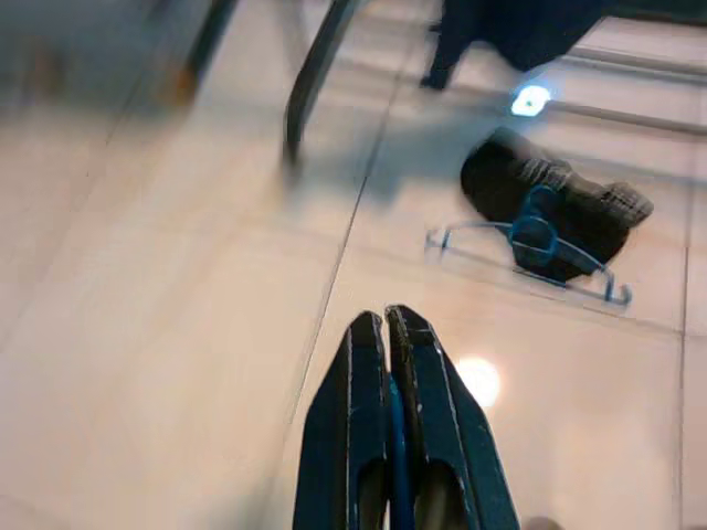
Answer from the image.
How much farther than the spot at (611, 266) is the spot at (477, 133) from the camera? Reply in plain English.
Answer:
The spot at (477, 133) sits deeper in the scene than the spot at (611, 266), by 11.7 cm.
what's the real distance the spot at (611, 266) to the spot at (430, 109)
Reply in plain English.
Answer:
The segment joining the spot at (611, 266) and the spot at (430, 109) has a length of 45.3 cm.
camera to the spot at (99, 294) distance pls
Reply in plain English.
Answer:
From where the picture was taken, the spot at (99, 294) is about 82.1 cm away.
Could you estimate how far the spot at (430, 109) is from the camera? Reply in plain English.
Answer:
The picture puts the spot at (430, 109) at a depth of 91.7 cm.
